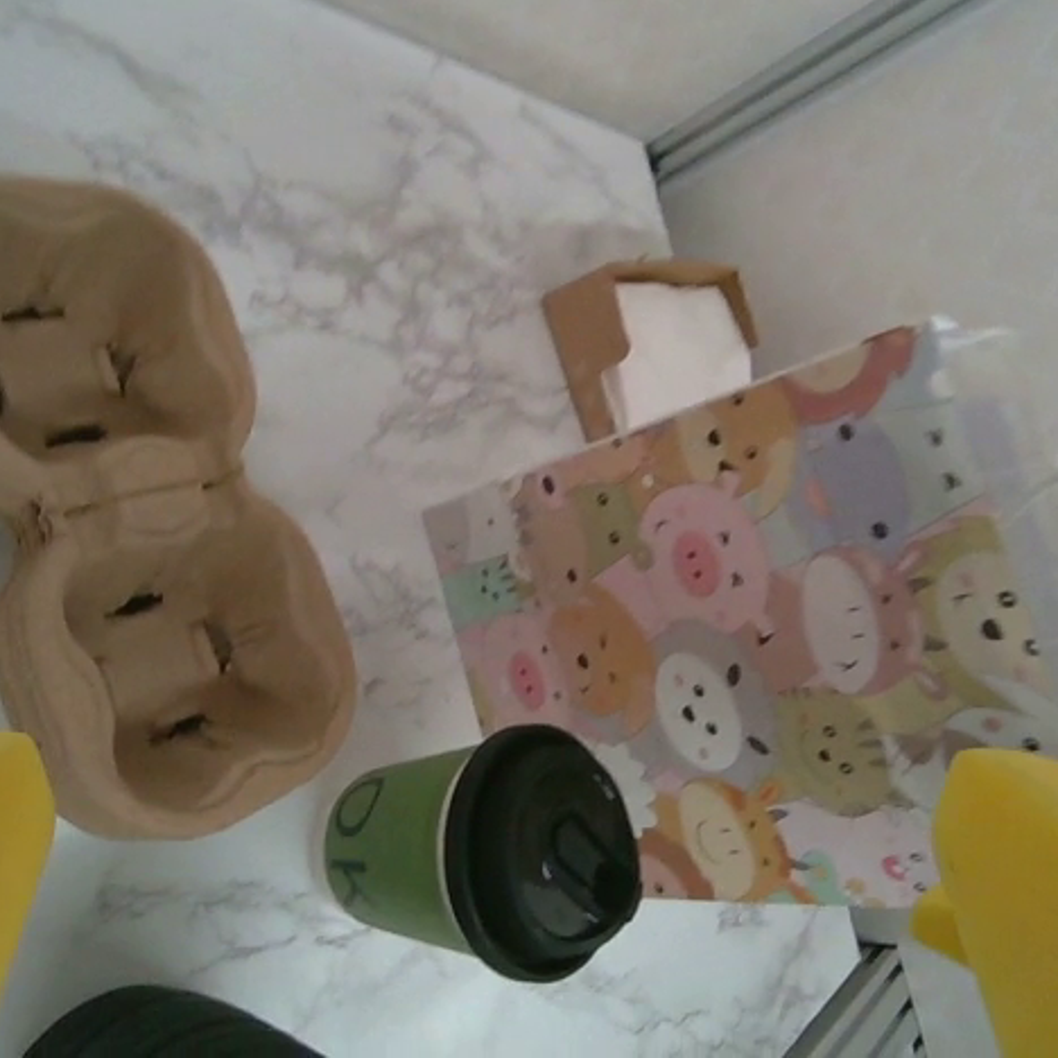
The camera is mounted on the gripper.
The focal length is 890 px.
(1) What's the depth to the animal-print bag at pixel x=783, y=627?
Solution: The animal-print bag at pixel x=783, y=627 sits about 0.337 metres away.
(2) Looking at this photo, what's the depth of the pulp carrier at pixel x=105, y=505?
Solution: It's 0.271 metres away.
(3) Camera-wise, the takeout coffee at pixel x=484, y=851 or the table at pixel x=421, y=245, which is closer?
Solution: the takeout coffee
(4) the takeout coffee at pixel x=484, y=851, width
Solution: I'd estimate 0.080 metres.
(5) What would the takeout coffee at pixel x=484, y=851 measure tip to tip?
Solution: It's about 0.118 metres long.
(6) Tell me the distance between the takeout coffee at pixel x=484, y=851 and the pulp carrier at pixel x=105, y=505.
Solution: About 0.166 metres.
